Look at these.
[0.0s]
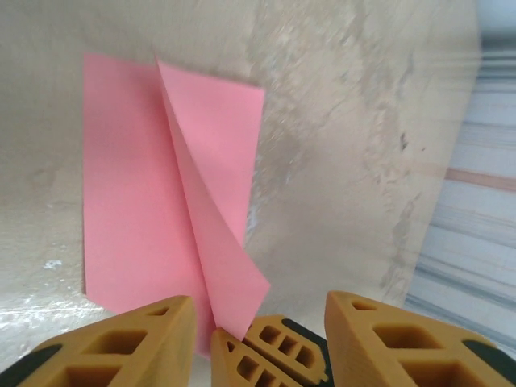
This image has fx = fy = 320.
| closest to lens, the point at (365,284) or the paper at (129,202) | The paper at (129,202). |
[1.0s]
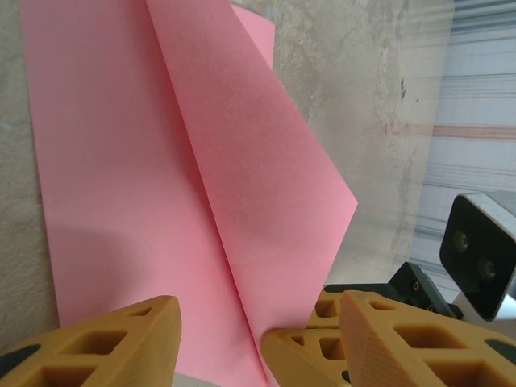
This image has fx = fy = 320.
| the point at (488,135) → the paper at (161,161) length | 28.7 inches. |
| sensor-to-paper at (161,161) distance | 4.2 inches. |
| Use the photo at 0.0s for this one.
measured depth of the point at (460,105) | 23.3 inches. |
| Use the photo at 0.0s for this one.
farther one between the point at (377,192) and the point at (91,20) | The point at (377,192). |
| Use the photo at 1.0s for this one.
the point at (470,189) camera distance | 25.0 inches. |
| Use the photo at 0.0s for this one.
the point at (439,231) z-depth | 26.7 inches. |
